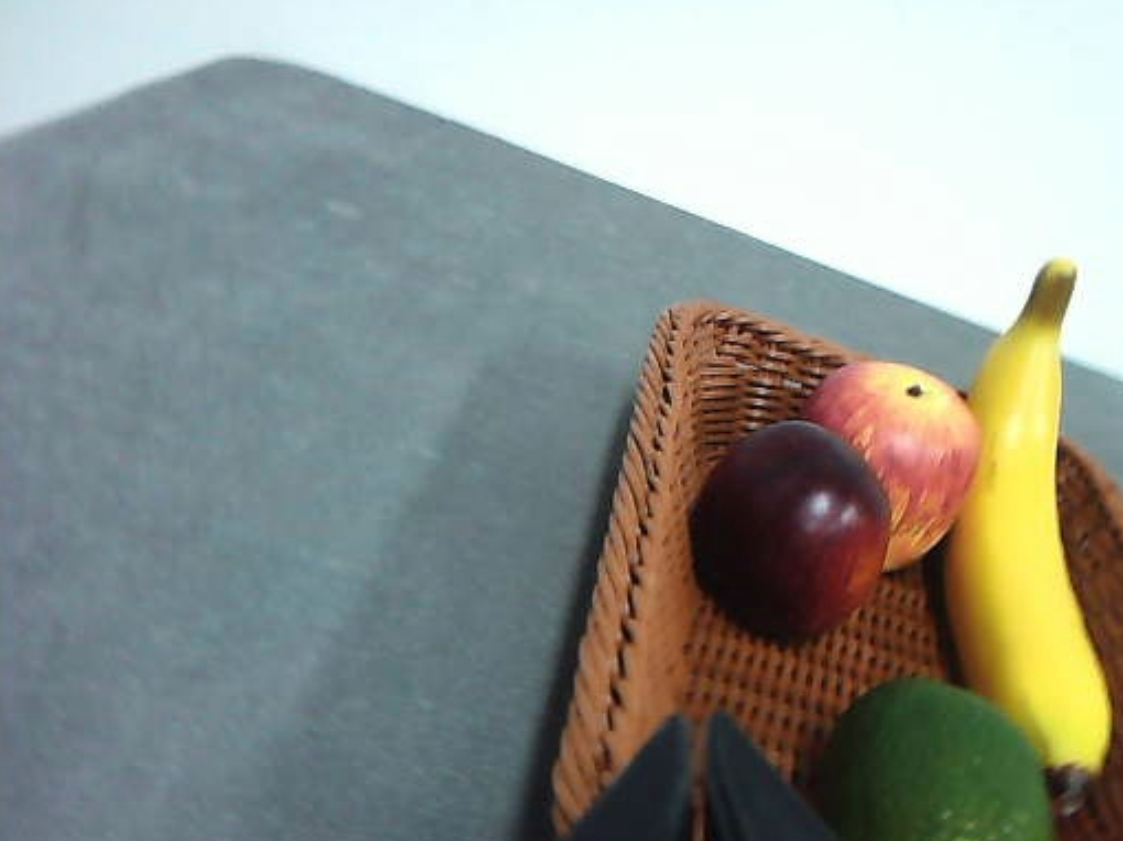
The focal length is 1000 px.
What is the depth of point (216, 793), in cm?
22.3
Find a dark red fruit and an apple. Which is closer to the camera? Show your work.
Dark red fruit: pixel (791, 531), depth ≈ 29.7 cm
Apple: pixel (903, 445), depth ≈ 34.1 cm
Depths: 29.7 < 34.1
Closer to the camera: dark red fruit
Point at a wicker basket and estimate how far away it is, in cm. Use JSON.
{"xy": [641, 637], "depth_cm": 22.1}
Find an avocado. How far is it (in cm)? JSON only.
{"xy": [941, 815], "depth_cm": 21.9}
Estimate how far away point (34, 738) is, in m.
0.218
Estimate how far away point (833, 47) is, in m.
0.623
